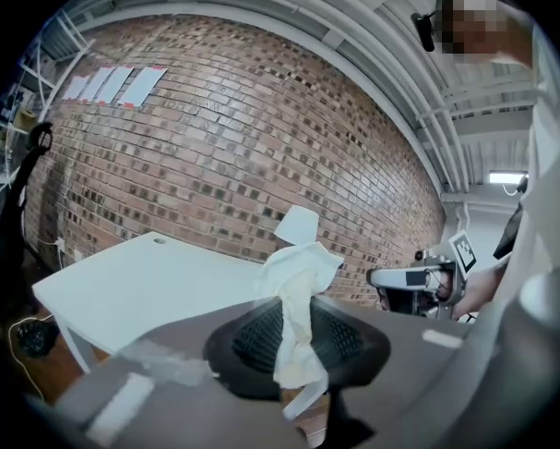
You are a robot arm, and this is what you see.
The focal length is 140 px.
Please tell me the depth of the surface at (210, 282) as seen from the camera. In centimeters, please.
Roughly 41 centimeters from the viewpoint.
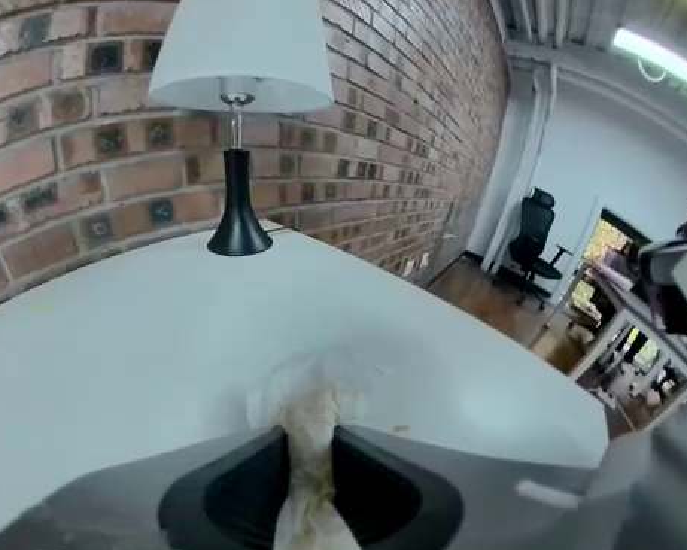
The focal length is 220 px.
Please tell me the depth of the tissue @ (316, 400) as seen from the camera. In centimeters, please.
Roughly 10 centimeters from the viewpoint.
